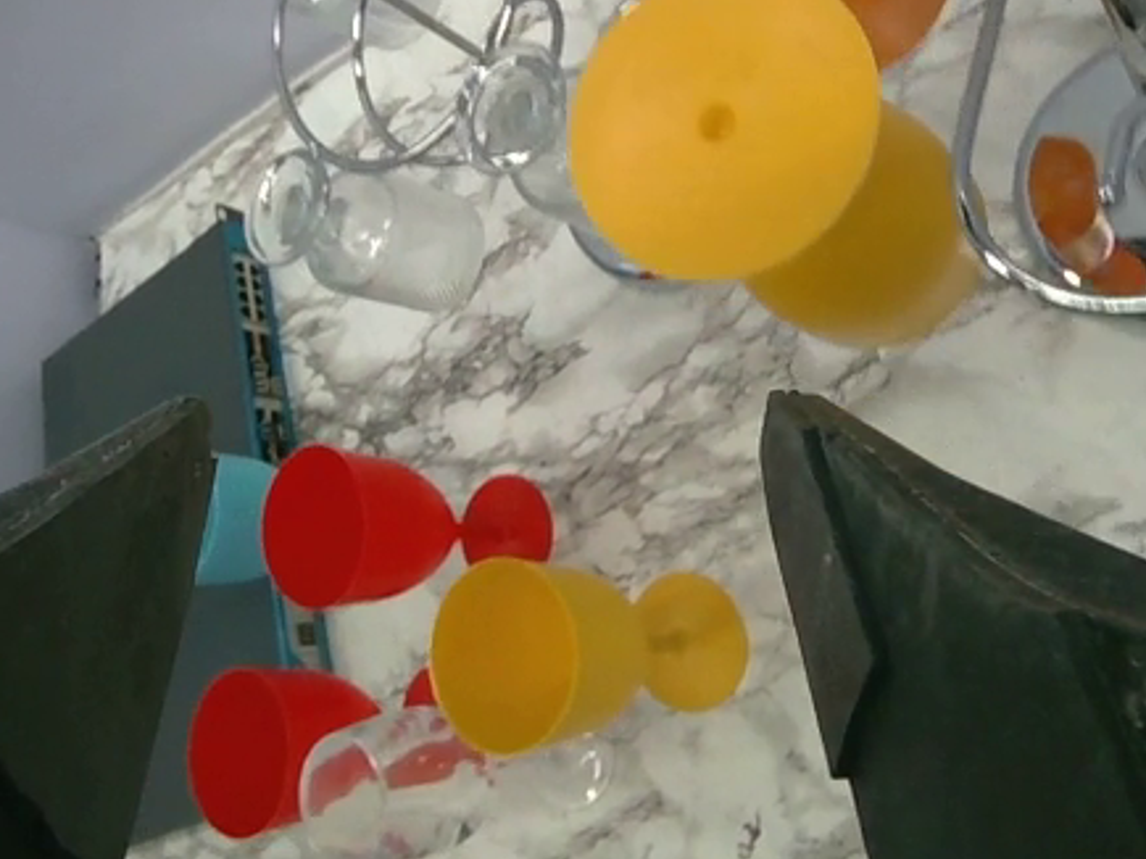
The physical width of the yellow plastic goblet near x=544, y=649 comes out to 0.069 meters.
